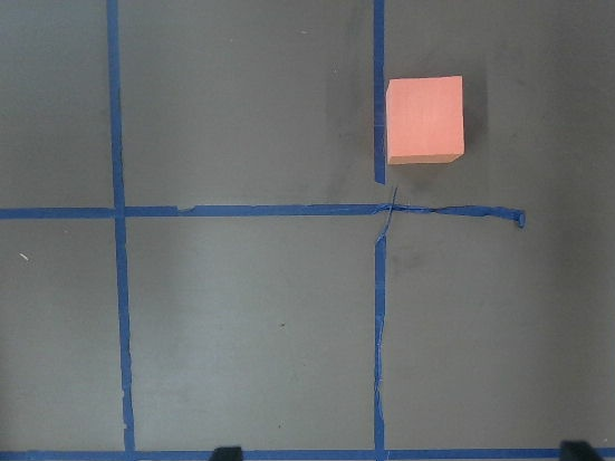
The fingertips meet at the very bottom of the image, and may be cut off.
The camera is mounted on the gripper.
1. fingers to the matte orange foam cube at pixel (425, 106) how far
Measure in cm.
32.0 cm
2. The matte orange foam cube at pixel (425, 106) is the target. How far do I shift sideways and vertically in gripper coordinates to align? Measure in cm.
right by 3.9 cm, up by 16.1 cm
